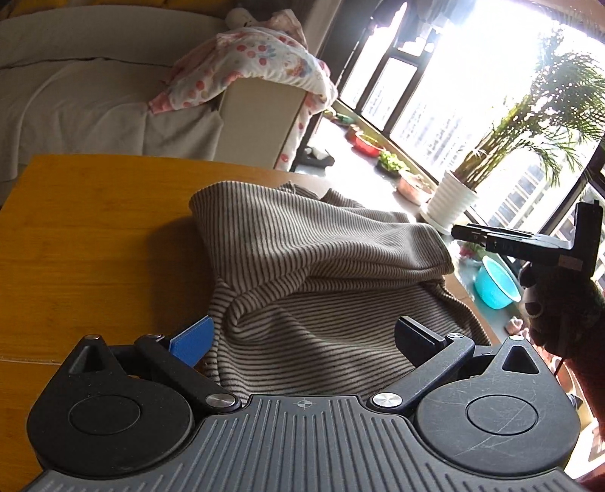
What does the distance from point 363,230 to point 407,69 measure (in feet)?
10.67

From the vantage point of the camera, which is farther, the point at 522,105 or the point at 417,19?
the point at 417,19

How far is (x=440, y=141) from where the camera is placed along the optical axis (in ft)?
7.80

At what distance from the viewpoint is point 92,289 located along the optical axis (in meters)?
0.17

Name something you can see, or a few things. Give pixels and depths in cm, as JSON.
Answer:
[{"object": "wooden table", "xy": [94, 235], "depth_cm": 19.9}]

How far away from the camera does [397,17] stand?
6.996ft

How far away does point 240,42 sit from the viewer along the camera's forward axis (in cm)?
58.2

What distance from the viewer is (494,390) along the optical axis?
56 mm

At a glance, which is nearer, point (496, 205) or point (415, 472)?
point (415, 472)

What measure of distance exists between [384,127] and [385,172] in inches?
32.38

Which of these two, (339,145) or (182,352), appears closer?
(182,352)

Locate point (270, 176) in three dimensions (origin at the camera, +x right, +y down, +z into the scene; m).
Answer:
(-0.047, -0.105, 0.390)

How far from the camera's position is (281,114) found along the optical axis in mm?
772

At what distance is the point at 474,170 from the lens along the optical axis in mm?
1643

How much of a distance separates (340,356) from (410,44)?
3143mm

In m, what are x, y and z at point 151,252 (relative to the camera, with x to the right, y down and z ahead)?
(-0.128, 0.001, 0.216)

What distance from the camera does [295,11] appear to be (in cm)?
86.2

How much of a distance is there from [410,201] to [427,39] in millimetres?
1822
